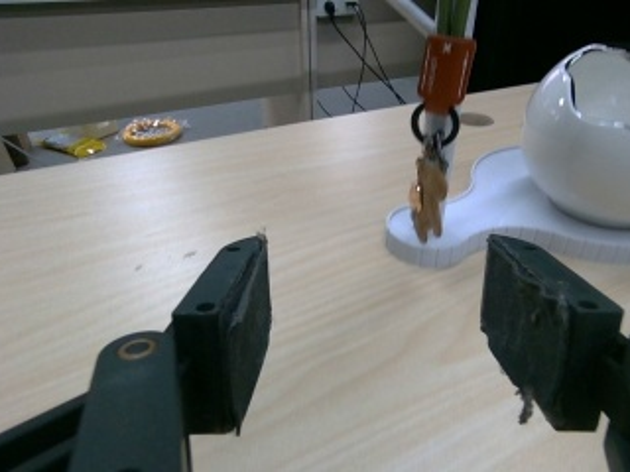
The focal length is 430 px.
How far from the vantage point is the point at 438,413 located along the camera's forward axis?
7.41 inches

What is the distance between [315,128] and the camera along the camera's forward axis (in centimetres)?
48.6

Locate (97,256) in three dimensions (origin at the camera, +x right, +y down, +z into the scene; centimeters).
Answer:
(-14.4, 1.4, 29.4)

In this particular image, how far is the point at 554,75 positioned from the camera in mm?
275

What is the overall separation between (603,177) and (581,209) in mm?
32

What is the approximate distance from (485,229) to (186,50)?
1.427 m

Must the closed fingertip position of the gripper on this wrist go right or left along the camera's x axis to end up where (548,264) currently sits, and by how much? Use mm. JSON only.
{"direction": "right", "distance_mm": 30}

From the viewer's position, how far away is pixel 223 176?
0.393m

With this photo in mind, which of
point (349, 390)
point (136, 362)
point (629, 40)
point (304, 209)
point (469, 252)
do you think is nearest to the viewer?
point (136, 362)

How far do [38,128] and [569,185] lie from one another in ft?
5.072

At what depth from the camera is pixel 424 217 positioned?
263 mm

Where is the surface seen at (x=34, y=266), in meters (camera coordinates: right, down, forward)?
(-0.180, 0.020, 0.286)

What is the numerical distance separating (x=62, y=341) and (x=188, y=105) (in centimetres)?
145.8

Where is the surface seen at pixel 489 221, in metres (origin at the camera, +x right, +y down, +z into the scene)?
(0.122, -0.010, 0.292)

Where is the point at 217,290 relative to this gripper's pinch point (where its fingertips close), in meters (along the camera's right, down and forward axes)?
(-0.035, 0.002, -0.034)

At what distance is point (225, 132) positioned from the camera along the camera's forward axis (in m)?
2.169

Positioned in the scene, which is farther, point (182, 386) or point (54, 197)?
point (54, 197)

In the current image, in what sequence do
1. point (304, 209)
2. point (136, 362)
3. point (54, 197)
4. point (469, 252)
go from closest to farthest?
point (136, 362), point (469, 252), point (304, 209), point (54, 197)

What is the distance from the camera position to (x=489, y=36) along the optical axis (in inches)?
50.59

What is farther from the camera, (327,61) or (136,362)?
(327,61)

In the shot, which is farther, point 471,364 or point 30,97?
point 30,97

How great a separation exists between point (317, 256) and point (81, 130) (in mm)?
2200

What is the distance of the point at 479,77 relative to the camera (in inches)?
53.61

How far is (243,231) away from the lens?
0.316 m

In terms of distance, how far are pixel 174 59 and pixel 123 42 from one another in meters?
0.157

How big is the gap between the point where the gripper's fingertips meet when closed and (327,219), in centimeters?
21.5

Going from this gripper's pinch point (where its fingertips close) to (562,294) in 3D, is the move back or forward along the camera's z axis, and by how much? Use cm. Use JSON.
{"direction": "back", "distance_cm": 4.1}
